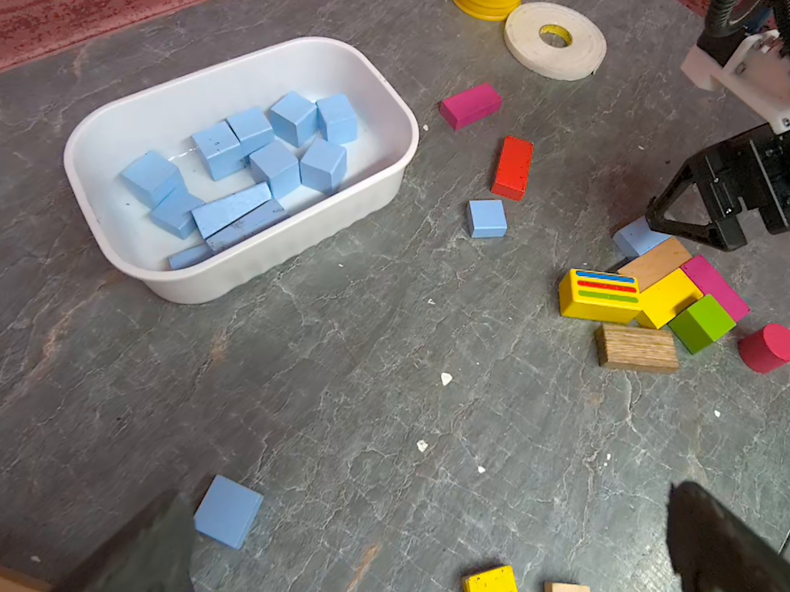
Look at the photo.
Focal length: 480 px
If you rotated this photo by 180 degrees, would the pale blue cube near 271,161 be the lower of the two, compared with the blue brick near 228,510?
Yes.
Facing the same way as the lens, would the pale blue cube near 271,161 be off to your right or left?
Left.
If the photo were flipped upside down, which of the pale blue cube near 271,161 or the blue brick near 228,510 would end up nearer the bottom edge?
The pale blue cube.
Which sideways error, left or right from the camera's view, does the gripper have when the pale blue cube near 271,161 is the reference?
Right.
